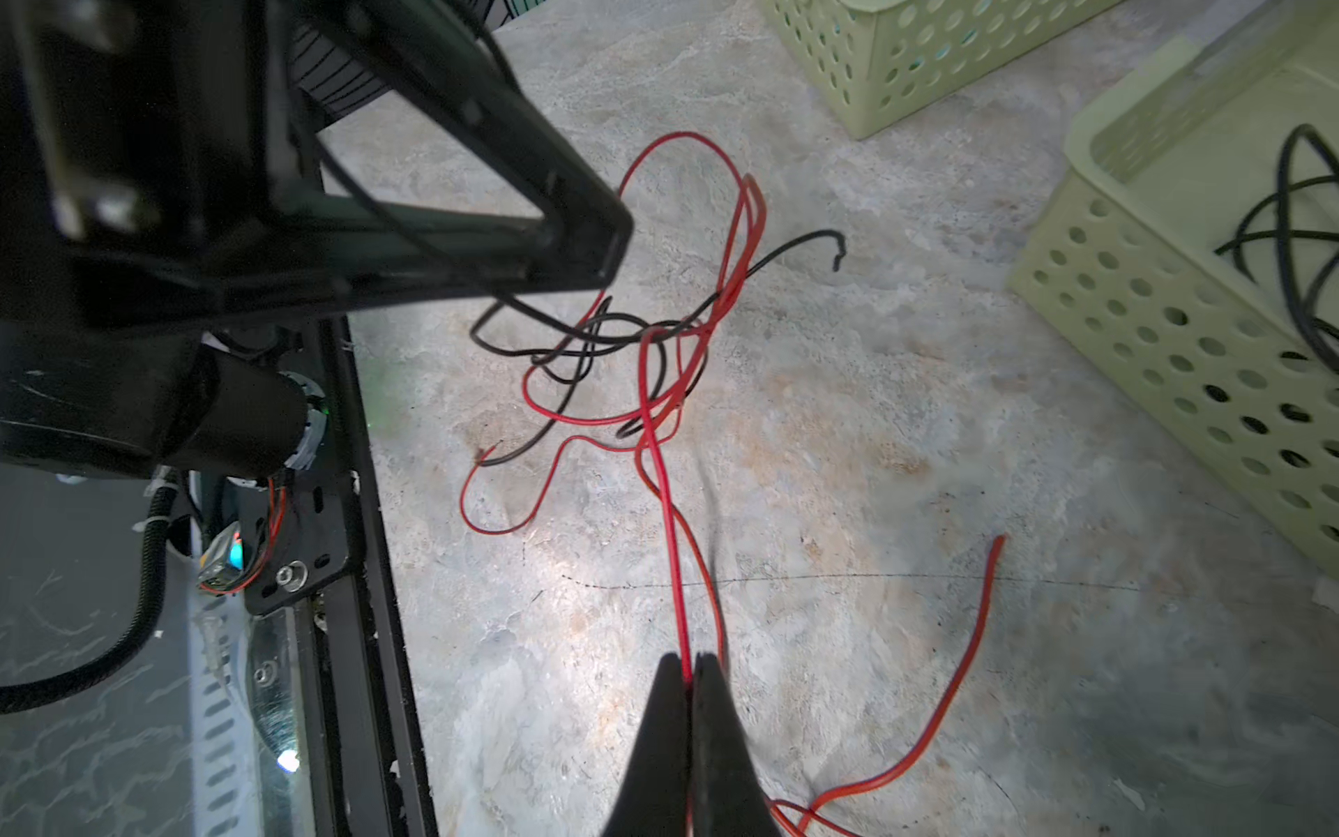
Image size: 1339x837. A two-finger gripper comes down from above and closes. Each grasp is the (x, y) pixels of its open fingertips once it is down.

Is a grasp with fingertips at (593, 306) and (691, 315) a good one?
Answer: No

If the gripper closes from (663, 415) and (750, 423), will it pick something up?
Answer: No

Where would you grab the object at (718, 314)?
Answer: [[630, 361], [729, 374]]

